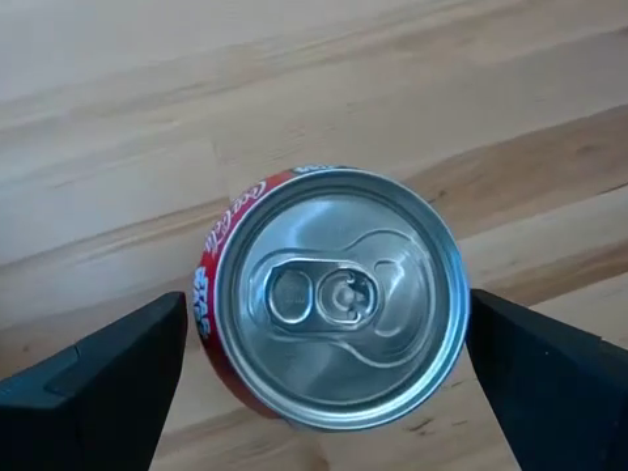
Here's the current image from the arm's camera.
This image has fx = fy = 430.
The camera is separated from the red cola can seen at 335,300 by 4in.
